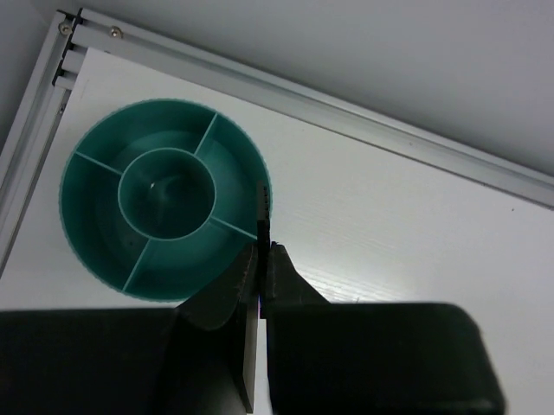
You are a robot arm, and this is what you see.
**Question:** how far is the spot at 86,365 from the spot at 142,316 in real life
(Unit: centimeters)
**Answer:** 0.6

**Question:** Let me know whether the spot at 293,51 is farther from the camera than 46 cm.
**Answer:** no

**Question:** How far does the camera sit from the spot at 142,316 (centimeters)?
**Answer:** 3.3

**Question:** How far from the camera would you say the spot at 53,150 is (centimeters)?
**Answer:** 31.7

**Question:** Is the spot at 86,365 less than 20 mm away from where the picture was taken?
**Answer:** no

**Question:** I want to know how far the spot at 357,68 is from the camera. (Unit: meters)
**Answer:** 0.354

